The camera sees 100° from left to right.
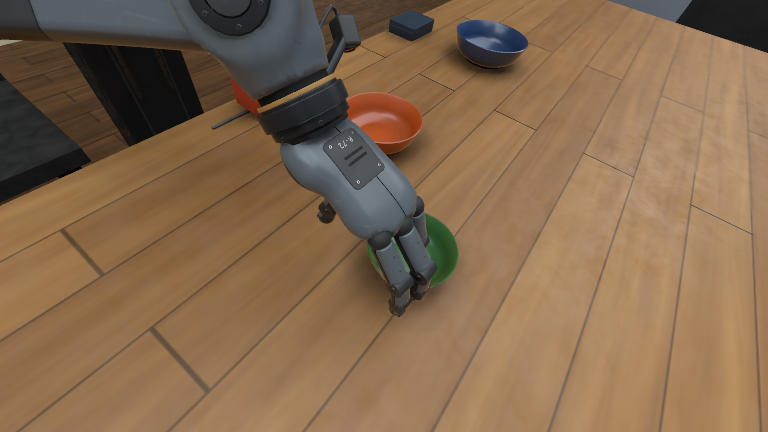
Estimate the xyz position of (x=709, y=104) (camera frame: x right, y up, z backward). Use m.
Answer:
(0.767, 0.263, -0.760)

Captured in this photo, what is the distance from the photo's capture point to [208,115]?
0.528m

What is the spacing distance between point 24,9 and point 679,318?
693 mm

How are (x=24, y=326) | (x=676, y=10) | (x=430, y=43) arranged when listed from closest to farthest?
(x=24, y=326) < (x=430, y=43) < (x=676, y=10)

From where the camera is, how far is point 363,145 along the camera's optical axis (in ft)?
0.781

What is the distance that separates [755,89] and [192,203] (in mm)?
1330

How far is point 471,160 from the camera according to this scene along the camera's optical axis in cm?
53.5

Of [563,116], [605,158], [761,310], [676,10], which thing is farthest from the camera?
[676,10]

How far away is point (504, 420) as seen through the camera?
1.002 ft

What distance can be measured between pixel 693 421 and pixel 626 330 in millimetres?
94

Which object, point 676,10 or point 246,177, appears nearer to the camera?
point 246,177

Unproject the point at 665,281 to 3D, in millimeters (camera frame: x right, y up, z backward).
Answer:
(373, -87, -427)

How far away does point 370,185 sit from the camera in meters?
0.233

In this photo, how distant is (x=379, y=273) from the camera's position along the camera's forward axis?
1.160 feet

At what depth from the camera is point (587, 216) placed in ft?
1.592

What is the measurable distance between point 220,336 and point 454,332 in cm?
24.2

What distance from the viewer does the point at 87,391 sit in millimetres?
282

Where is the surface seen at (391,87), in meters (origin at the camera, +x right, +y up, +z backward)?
(0.015, 0.257, -0.645)

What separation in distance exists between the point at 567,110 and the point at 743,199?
0.325 metres

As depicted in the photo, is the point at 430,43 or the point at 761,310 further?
the point at 430,43

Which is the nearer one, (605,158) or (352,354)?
(352,354)

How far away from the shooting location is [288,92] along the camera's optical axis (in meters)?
0.202

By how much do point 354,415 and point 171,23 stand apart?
352mm
